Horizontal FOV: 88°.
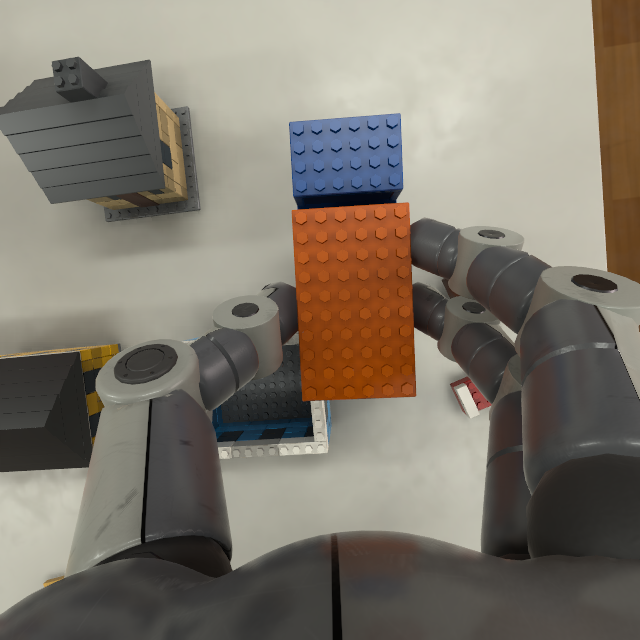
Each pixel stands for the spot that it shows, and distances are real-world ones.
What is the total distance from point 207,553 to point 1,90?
1.307 feet

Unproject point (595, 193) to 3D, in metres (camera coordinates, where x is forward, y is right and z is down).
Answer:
(0.238, 0.198, -0.091)

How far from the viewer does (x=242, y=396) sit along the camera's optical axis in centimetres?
26.5

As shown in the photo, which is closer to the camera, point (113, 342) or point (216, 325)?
point (216, 325)

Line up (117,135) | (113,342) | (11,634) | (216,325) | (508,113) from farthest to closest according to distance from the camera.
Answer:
(113,342) → (508,113) → (117,135) → (216,325) → (11,634)

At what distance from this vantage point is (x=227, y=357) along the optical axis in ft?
0.375

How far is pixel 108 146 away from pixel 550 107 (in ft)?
0.978

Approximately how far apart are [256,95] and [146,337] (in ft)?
0.693

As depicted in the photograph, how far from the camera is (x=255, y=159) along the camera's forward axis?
25.8 cm

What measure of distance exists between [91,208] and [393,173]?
0.257 metres

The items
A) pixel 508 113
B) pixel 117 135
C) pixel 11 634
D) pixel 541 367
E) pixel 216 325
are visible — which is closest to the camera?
pixel 11 634

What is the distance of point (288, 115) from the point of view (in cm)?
25.4

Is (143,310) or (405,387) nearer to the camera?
(405,387)

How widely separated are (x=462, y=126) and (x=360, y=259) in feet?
0.602

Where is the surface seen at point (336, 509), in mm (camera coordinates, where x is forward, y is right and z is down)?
(267, 13, 153)

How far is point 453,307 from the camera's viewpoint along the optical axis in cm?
13.5

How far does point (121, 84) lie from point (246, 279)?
13.8 cm

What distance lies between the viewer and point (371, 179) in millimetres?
141

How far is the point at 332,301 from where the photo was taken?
0.137 m

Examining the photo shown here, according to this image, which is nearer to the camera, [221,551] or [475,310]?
[221,551]

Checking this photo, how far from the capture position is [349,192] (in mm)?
143

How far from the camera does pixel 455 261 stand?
0.122 metres

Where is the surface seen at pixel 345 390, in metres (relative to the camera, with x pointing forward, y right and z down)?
(0.137, 0.011, 0.029)
